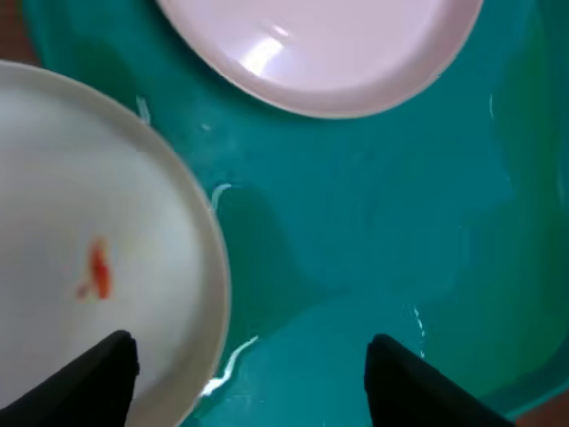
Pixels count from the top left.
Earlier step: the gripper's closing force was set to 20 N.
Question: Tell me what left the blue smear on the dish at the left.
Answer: The smear on that dish is red-orange, not blue, and what left it isn't clear.

Question: How much distance separates the camera from the tray near x=406, y=237? No need to be exact. Reply in plain English.
Answer: It's 10 in away.

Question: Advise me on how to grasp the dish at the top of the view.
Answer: Grip it gently by the rim.

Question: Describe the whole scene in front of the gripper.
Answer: Two round, plate-like dishes sit in a shiny teal tray or tub that looks wet. The off-white one on the left has a red-orange smear on it, while the pale pinkish one at the top looks clean. The dark tips of the gripper show at the bottom of the view.

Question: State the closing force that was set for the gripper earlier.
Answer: The gripper's closing force was set to 20 N.

